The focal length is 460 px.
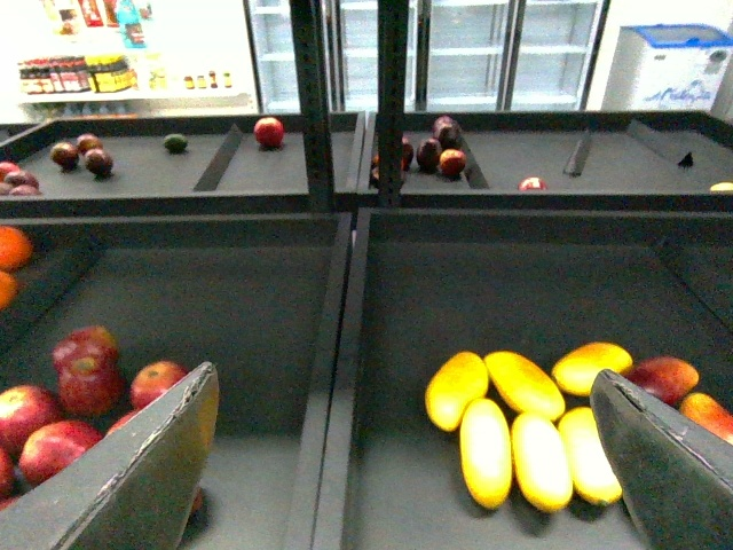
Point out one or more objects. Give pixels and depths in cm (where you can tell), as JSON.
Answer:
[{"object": "small dark green fruit", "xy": [175, 142]}, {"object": "mango", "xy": [487, 453], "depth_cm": 48.1}, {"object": "red-blushed mangoes", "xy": [664, 379], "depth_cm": 56.4}]

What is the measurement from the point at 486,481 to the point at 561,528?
0.295 feet

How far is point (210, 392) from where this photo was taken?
0.094m

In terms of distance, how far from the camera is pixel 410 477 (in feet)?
1.697

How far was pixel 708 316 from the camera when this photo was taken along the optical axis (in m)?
0.761

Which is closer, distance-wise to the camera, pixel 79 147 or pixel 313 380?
pixel 313 380

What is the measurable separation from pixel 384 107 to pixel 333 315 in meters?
0.400

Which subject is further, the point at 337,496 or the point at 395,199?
the point at 395,199

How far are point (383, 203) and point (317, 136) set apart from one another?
6.96 inches

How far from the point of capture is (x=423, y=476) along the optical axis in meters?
0.517

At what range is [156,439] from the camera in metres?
0.075

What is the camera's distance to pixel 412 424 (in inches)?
22.67

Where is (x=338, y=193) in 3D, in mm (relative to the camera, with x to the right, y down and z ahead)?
(-57, -173, 904)

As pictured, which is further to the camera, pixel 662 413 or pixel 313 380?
pixel 313 380

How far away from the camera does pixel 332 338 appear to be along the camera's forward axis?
0.613 meters

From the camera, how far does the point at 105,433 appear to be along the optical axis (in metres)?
0.561

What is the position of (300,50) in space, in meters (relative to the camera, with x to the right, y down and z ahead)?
(-0.111, -0.382, 0.755)

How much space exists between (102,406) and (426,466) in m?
0.411
